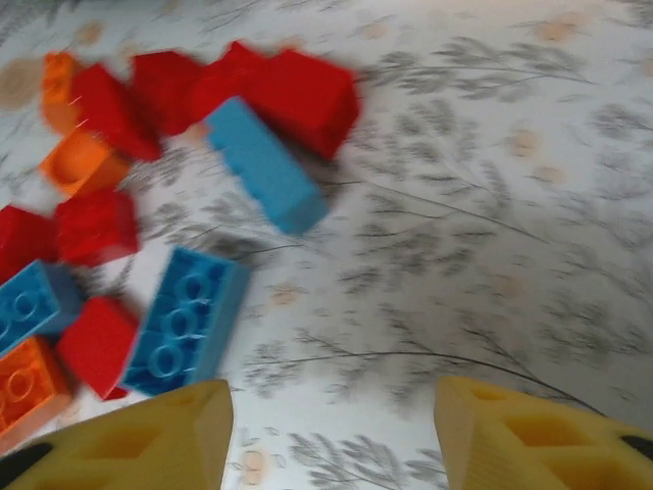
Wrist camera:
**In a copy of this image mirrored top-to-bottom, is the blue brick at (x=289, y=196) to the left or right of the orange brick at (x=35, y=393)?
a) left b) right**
b

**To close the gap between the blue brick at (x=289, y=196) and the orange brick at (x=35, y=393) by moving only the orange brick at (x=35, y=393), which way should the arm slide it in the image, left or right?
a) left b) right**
b

